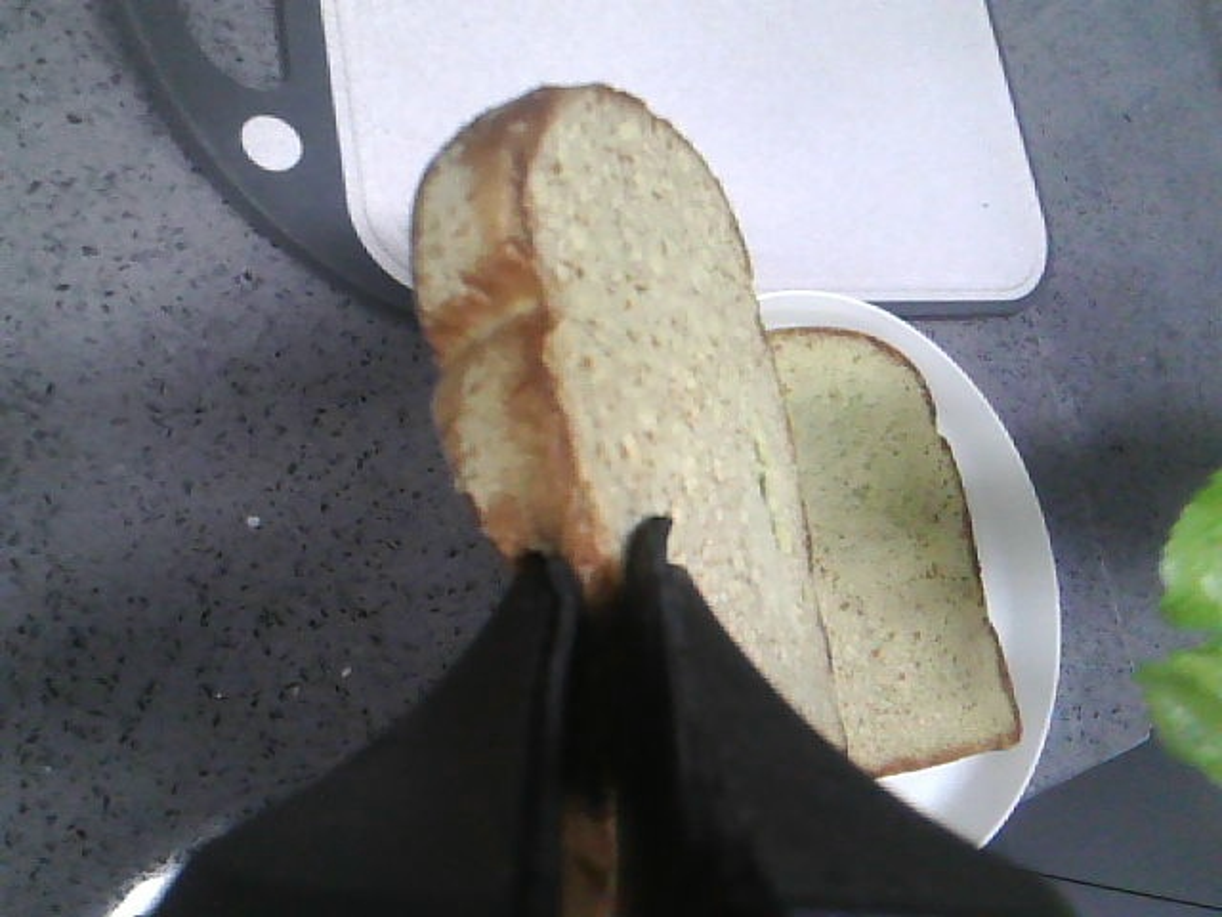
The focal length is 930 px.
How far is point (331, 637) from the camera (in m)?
0.233
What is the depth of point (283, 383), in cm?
24.3
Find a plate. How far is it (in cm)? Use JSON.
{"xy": [969, 793], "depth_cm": 30.6}
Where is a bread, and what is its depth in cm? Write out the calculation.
Location: (923, 679)
Endpoints: (857, 335), (939, 763)
Apparent size = √((939 - 857)² + (763 - 335)²) = 436 px
True size ≈ 13.9 cm
Depth = focal length · true size / apparent size = 930 · 13.9 / 436 = 29.6 cm
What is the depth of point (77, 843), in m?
0.198
